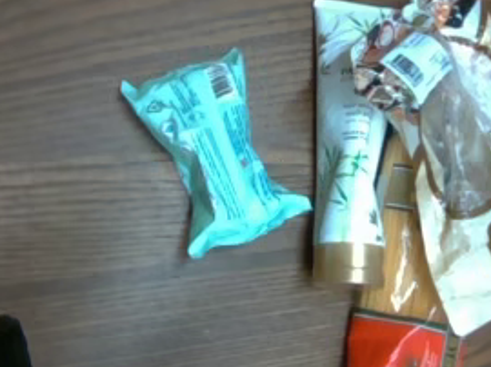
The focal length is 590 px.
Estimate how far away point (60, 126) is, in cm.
37.1
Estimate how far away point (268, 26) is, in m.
0.434
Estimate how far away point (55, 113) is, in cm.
37.2
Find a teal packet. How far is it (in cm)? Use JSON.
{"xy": [190, 104], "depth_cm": 37.5}
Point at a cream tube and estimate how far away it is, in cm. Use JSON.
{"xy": [351, 122], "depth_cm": 40.0}
